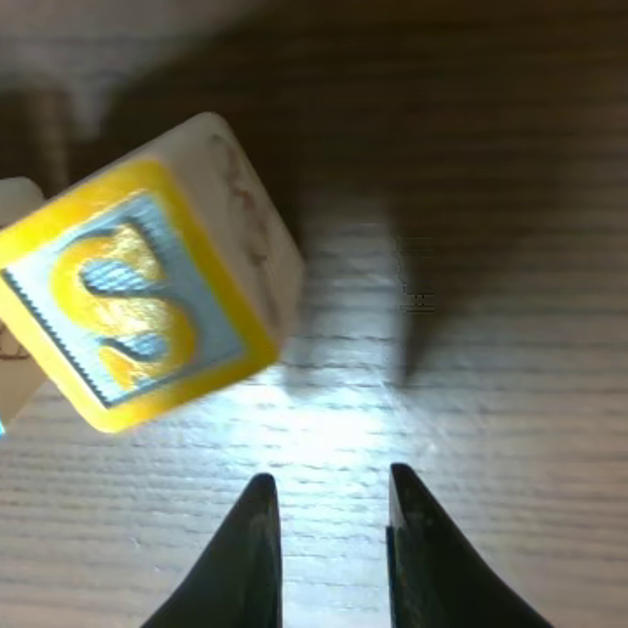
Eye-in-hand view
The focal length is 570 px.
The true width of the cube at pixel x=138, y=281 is 39 millimetres.
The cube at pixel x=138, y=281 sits 68 millimetres from the camera.
